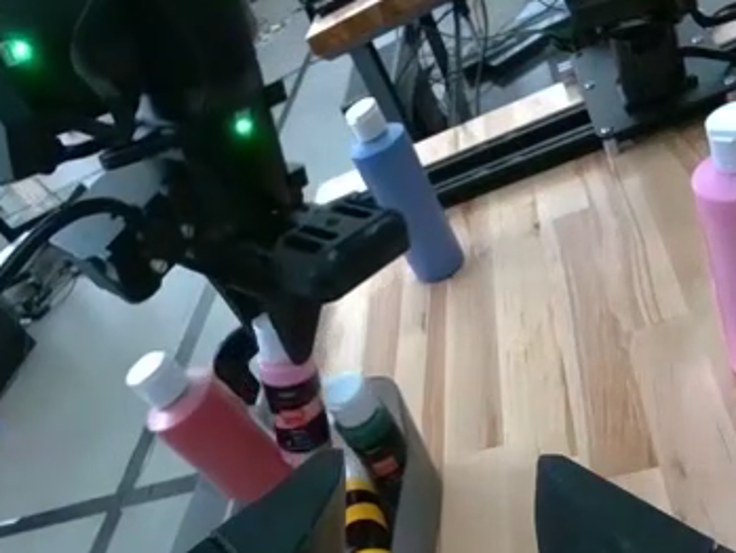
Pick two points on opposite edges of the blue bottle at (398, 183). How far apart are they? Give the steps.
Actual size: about 16.7 cm
Edge pixels: (357, 102), (445, 277)
Size in pixels = sqrt((445 - 357)^2 + (277 - 102)^2) = 196 px
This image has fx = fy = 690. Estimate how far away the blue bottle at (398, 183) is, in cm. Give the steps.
Depth = focal length * actual size / size in pixels = 690 * 16.7 / 196 = 58.8 cm
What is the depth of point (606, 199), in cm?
59.3
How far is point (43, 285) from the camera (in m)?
3.810
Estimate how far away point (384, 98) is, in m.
1.687
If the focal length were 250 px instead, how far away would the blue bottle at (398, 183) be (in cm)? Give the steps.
Depth = focal length * actual size / size in pixels = 250 * 16.7 / 196 = 21.3 cm
